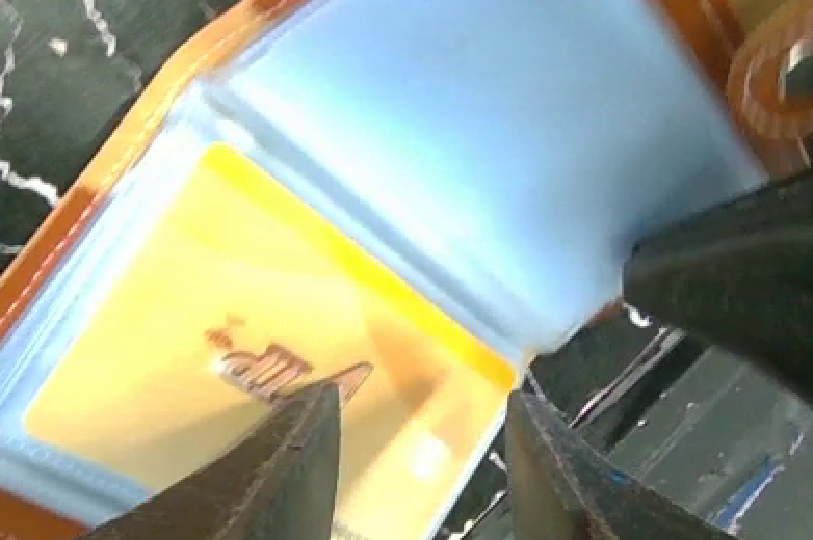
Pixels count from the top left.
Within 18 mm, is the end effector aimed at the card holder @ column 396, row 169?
no

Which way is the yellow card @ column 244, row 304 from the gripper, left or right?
left

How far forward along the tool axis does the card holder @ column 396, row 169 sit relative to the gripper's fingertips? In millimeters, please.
roughly 24 mm

